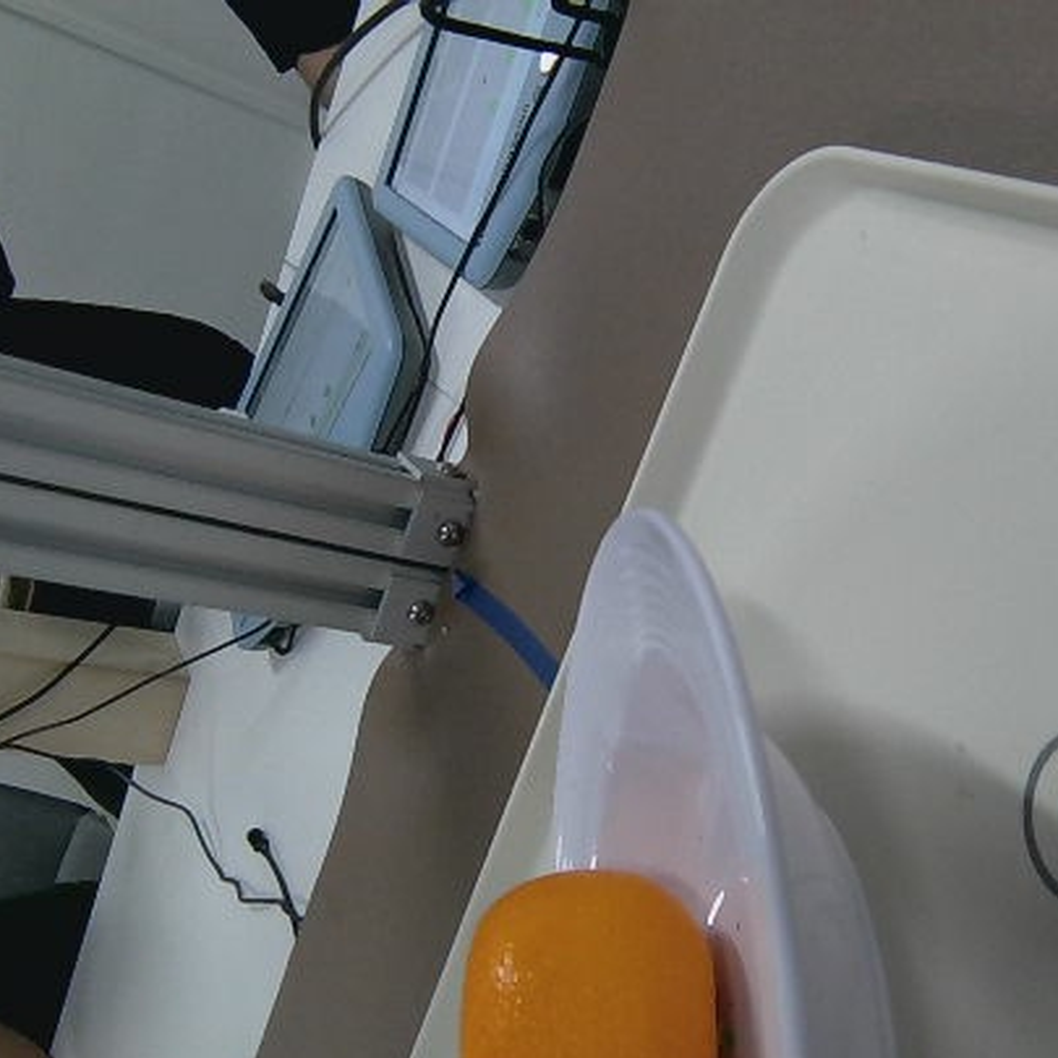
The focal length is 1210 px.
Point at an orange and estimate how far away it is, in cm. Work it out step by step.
Pixel: (591, 991)
Edge pixels: (461, 1043), (714, 1043)
Span in pixels = 714 - 461 = 253 px
Physical span ~ 4.3 cm
Distance = focal length * physical span / span in pixels = 1210 * 4.3 / 253 = 20.6 cm
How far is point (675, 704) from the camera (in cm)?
25.9
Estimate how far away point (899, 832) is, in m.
0.27
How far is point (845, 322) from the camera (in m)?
0.30
